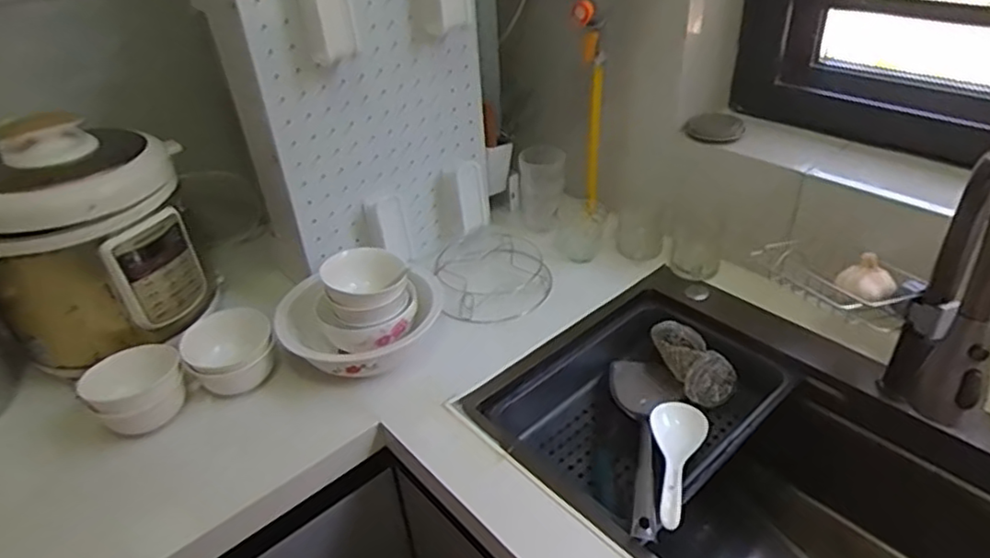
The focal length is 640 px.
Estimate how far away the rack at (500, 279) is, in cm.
101.9
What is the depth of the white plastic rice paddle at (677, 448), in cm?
76.9
